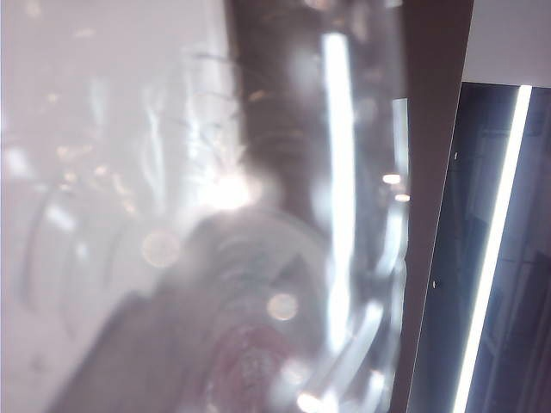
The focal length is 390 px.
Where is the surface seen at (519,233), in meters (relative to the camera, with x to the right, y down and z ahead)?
(1.464, 0.174, 2.410)

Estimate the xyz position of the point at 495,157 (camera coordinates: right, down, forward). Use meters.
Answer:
(1.333, -0.299, 2.440)

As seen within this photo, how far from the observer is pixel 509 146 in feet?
7.626

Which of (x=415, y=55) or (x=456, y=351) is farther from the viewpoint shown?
(x=456, y=351)

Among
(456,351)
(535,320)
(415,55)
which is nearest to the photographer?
(415,55)

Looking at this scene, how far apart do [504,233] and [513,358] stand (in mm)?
840

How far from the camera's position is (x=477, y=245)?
2579mm

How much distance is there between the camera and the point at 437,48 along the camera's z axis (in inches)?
18.53

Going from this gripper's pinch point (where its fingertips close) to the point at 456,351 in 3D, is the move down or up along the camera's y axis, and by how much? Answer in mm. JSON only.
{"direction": "down", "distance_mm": 981}

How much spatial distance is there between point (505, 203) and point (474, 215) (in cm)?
22.4

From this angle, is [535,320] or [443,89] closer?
[443,89]

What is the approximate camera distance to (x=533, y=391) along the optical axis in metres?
2.539

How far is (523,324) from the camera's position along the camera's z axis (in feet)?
8.152

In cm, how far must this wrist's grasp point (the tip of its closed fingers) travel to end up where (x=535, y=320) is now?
291.0

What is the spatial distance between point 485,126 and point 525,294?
1082 millimetres

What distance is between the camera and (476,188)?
256.3 cm

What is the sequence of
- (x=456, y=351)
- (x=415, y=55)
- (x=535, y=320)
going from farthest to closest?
(x=456, y=351) > (x=535, y=320) > (x=415, y=55)

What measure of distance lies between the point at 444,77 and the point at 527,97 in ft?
7.167

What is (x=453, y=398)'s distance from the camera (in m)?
2.828

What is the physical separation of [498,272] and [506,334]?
16.40 inches

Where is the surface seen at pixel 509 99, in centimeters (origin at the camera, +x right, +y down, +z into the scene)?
(135.7, -62.9, 233.4)

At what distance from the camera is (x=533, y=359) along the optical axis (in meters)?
2.497

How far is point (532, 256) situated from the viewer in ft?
7.823

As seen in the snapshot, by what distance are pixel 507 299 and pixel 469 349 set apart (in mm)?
460

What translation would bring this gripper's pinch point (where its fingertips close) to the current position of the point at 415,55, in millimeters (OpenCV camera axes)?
(170, -217, 375)
